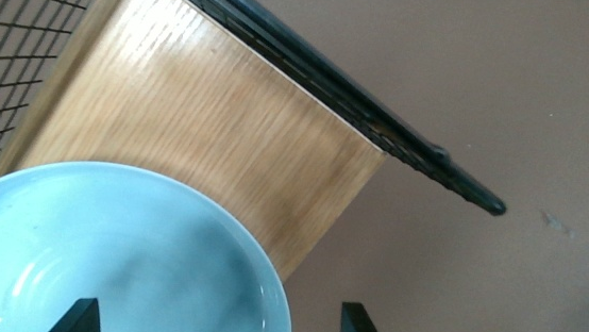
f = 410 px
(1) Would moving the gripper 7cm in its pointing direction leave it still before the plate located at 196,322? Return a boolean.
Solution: false
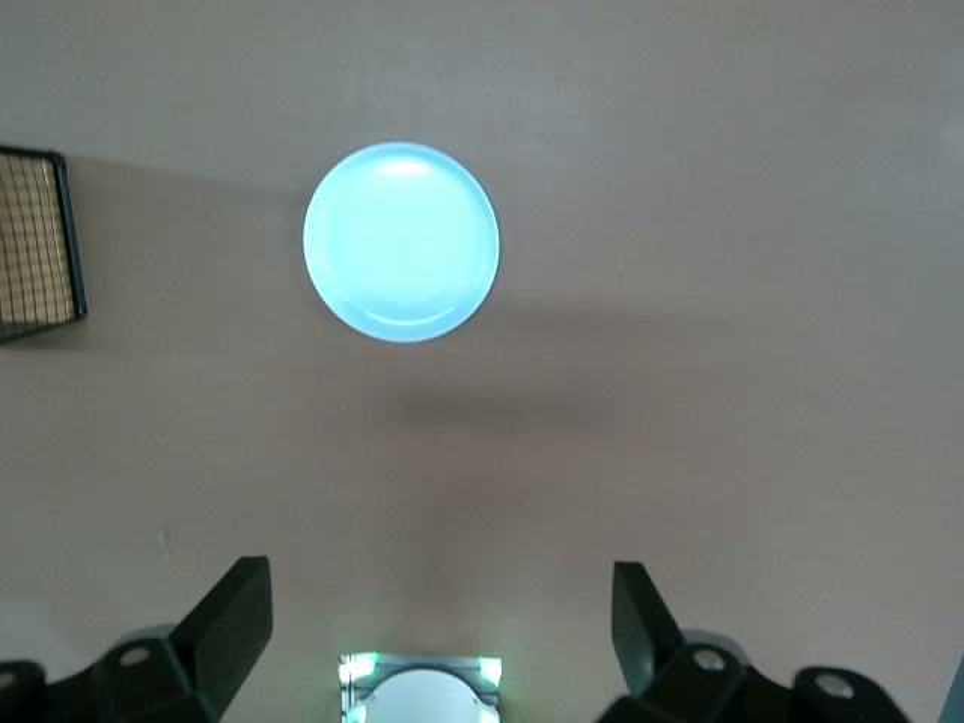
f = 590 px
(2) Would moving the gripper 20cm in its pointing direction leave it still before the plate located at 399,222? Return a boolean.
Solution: true
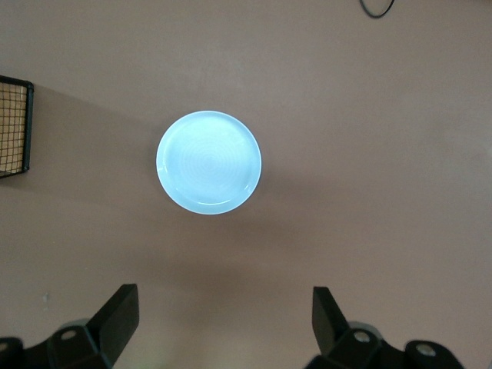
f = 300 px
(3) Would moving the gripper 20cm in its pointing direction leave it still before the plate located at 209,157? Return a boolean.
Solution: true
